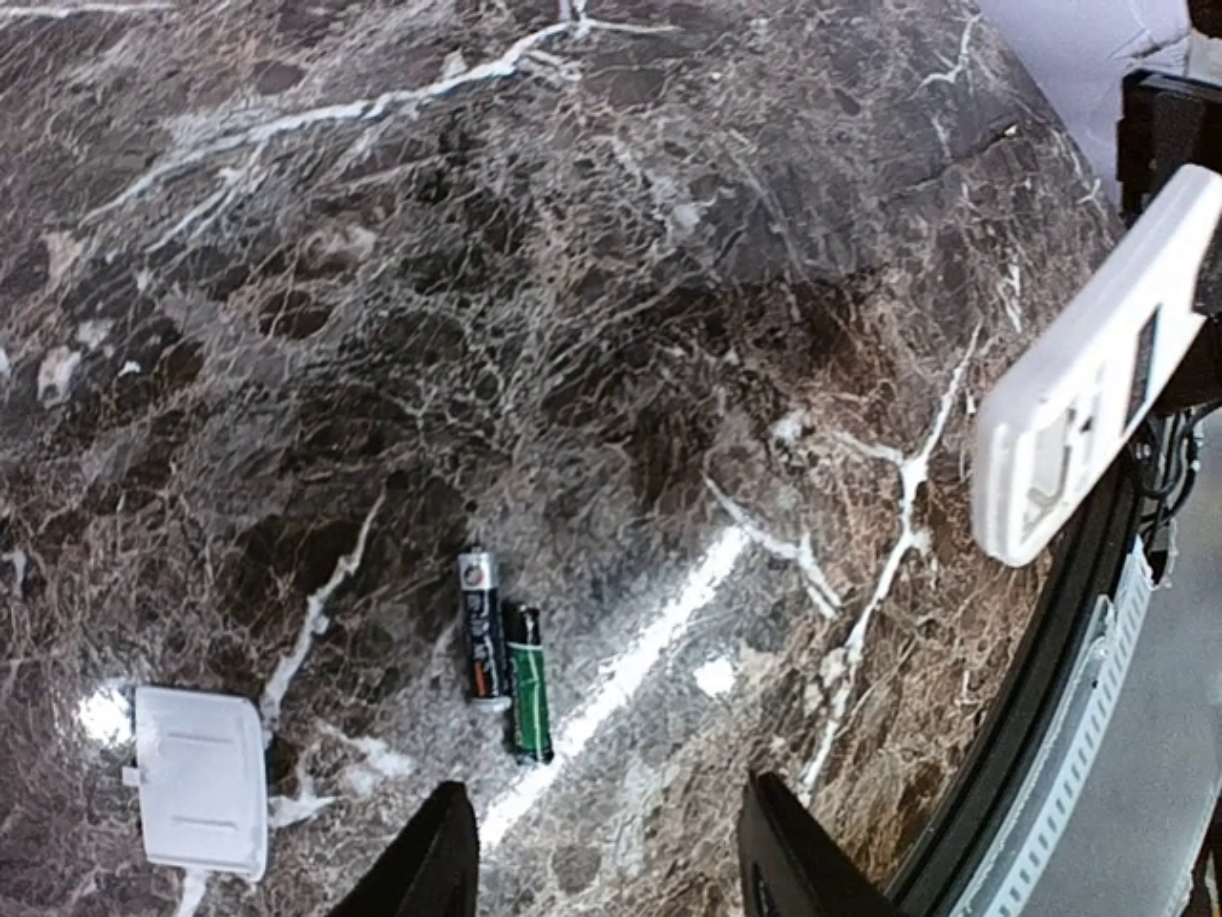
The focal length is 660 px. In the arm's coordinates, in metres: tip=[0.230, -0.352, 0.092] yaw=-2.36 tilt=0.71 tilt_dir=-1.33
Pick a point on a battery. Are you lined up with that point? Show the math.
Battery: at (524, 640)
Where the gripper would land if it went straight down: (489, 715)
Gap right in the picture ≈ 0.008 m
Gap up in the picture ≈ 0.021 m
Picture right, in the arm's axes = (cos(yaw), sin(yaw)) = (cos(-2.36), sin(-2.36)) = (-0.710, -0.704)
Picture up, in the arm's axes = (-sin(yaw), cos(yaw)) = (0.704, -0.710)
Move = gap right · picture right + gap up · picture up = 0.008 · (-0.710, -0.704) + 0.021 · (0.704, -0.710) = (0.009, -0.021) m
New position = tip + move = (0.230, -0.352) + (0.009, -0.021) = (0.239, -0.373) m
Length of the move = √(0.009² + (-0.021)²) = 0.023 m
Lined up (within 0.02 m)? 0.023 ≥ 0.02, so no
